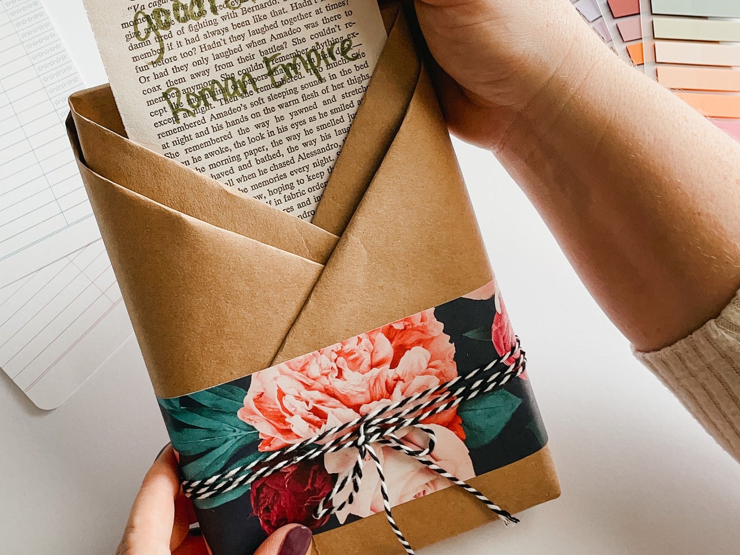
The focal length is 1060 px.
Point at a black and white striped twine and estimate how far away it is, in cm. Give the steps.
Pixel: (365, 448)
Edge pixels: (189, 496), (525, 366)
Size in the image = √((525 - 189)² + (496 - 366)²) = 360 px
Physical size ≈ 12.2 cm
Depth = focal length × physical size / size in the image = 1060 × 12.2 / 360 = 35.9 cm
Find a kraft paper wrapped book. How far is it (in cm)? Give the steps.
Pixel: (318, 294)
Edge pixels: (106, 88), (519, 510)
Size in the image = √((519 - 106)² + (510 - 88)²) = 590 px
Physical size ≈ 19.5 cm
Depth = focal length × physical size / size in the image = 1060 × 19.5 / 590 = 35.0 cm
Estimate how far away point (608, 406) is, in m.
0.41
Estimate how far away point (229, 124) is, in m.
0.35
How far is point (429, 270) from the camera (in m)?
0.35
